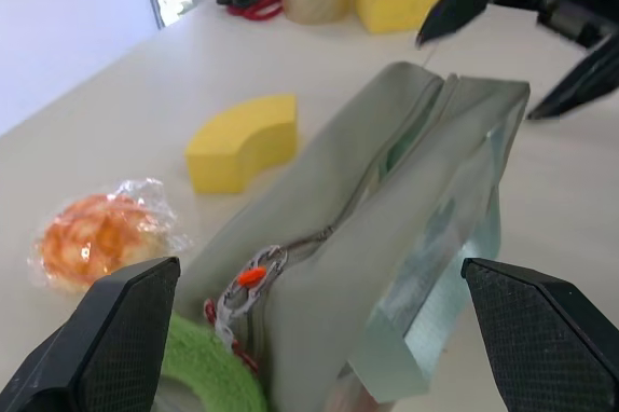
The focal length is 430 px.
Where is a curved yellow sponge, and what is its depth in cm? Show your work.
Pixel: (248, 138)
Endpoints: (191, 178), (296, 109)
Span in pixels = sqrt((296 - 191)^2 + (178 - 109)^2) = 126 px
Physical span: about 11.8 cm
Depth = focal length * physical span / span in pixels = 430 * 11.8 / 126 = 40.3 cm
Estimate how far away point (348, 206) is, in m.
0.191
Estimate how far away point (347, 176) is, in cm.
20.2
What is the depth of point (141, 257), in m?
0.343
